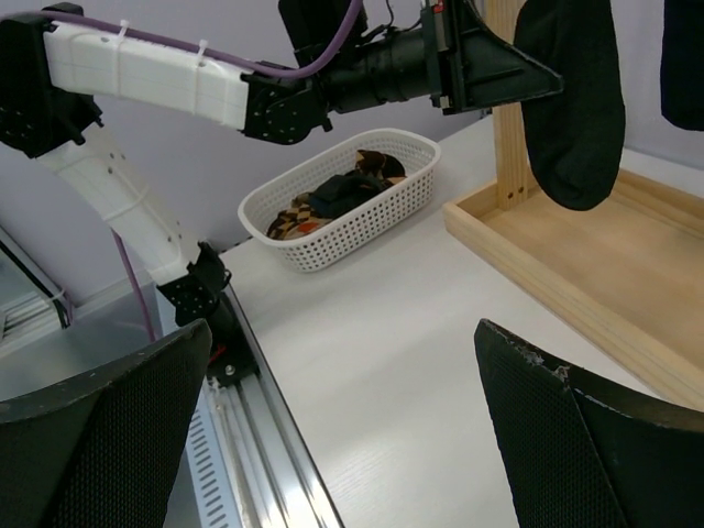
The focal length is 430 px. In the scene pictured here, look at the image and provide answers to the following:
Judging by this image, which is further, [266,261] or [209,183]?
[209,183]

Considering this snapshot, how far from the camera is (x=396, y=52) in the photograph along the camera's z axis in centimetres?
37.6

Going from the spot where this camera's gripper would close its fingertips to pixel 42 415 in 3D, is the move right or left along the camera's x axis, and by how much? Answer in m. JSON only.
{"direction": "left", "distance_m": 0.047}

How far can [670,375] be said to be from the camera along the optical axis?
0.396 meters

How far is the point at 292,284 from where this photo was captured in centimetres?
71.5

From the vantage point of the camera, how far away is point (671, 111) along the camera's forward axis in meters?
0.437

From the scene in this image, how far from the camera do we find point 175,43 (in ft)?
1.316

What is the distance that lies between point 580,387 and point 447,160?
0.844m

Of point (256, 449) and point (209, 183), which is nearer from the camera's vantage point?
point (256, 449)

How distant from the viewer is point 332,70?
1.311ft

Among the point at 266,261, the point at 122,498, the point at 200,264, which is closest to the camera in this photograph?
the point at 122,498

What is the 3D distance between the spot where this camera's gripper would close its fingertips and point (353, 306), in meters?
0.487

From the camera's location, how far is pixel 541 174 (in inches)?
15.12

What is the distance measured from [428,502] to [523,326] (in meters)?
0.237

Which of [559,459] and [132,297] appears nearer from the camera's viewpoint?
[559,459]

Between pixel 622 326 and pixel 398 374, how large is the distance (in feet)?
0.809

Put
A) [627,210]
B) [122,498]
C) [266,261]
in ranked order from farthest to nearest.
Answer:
[266,261], [627,210], [122,498]

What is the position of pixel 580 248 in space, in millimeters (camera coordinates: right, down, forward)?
(317, -27, 594)

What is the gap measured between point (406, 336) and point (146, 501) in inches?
18.99

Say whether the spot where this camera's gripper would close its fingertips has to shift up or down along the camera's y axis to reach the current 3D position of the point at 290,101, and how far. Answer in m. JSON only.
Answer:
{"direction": "up", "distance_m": 0.173}

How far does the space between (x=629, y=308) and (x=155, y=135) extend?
0.779 meters

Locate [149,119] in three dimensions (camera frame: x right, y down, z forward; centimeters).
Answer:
(-35.4, -25.9, 74.7)

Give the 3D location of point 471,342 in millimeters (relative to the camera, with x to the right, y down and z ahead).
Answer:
(147, 92, 532)

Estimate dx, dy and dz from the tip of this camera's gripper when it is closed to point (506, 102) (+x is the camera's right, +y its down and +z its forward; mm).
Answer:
(136, -161, 218)

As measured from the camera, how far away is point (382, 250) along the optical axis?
2.350 ft

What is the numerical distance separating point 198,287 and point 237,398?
15.4cm

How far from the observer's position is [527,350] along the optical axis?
0.112 meters
